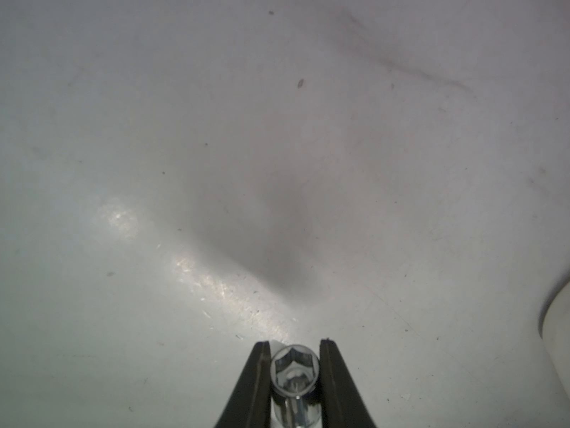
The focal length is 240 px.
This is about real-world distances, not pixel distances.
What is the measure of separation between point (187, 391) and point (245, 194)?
0.108 meters

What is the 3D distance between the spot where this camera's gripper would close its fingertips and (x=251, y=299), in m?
0.033

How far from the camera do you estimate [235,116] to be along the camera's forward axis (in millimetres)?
94

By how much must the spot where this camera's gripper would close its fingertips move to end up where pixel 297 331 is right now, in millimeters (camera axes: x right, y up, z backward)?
(6, -11, -38)

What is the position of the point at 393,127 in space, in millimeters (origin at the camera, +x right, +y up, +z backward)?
(49, 37, -109)

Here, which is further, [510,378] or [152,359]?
[510,378]

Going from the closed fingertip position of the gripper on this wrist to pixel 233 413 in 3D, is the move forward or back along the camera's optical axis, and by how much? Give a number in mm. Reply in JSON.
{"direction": "back", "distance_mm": 32}

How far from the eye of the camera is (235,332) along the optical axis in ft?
0.411

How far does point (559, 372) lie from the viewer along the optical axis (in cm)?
16.5

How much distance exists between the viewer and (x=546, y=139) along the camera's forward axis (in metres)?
0.128

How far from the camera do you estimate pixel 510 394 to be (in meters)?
0.203

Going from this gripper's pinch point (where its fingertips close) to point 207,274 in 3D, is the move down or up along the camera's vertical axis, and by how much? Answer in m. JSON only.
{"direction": "up", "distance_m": 0.024}

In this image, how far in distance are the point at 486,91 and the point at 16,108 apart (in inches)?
7.41

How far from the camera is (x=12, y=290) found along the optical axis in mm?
96

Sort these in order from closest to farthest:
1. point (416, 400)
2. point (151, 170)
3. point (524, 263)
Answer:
point (151, 170), point (524, 263), point (416, 400)

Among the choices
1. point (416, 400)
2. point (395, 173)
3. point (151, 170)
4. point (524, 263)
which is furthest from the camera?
point (416, 400)

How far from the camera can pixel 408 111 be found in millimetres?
108

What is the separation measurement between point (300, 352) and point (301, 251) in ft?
0.137

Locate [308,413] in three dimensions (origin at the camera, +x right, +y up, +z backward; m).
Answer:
(0.007, -0.059, -0.076)

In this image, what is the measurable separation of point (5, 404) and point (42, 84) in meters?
0.135

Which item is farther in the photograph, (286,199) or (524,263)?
(524,263)

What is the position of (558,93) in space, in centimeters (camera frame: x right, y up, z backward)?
(13.9, 5.8, -12.1)

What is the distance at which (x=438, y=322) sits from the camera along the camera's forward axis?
0.509 feet

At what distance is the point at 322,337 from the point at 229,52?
13.8 cm

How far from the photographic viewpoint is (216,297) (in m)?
0.116

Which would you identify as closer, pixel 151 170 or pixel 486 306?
pixel 151 170

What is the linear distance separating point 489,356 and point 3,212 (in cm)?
29.0
